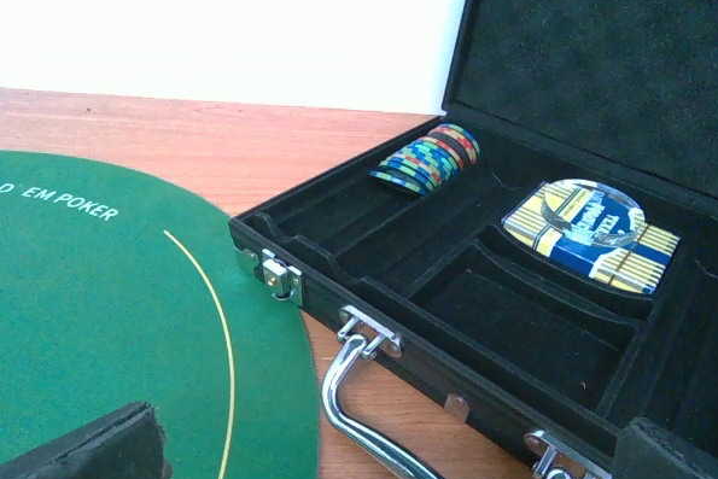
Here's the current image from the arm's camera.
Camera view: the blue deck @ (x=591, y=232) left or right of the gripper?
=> right
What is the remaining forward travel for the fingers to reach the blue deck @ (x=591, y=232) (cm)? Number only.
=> 19.0
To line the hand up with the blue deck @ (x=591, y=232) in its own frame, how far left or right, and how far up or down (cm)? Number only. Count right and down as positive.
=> (11.6, 2.6)
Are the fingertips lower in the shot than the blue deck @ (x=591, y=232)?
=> yes
